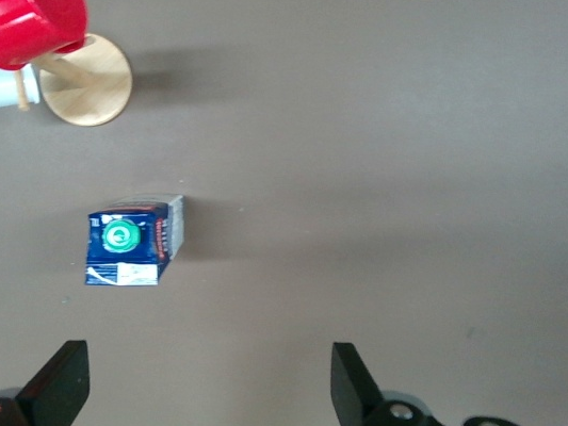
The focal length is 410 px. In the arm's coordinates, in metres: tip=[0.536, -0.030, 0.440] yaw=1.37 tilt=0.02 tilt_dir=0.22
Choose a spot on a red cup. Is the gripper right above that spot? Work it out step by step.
Red cup: at (18, 7)
Going straight down, the gripper lands at: (226, 221)
Offset right in the picture ≈ -0.131 m
Offset up in the picture ≈ 0.190 m
Picture right, in the arm's axes = (cos(yaw), sin(yaw)) = (cos(1.37), sin(1.37)) = (0.199, 0.980)
Picture up, in the arm's axes = (-sin(yaw), cos(yaw)) = (-0.980, 0.199)
Move = offset right * picture right + offset up * picture up = -0.131 * (0.199, 0.980) + 0.190 * (-0.980, 0.199) = (-0.212, -0.091) m
New position = tip + move = (0.536, -0.030) + (-0.212, -0.091) = (0.324, -0.121) m
Distance to move = sqrt((-0.212)^2 + (-0.091)^2) = 0.231 m
Lined up (within 0.02 m)? 0.231 >= 0.02, so no
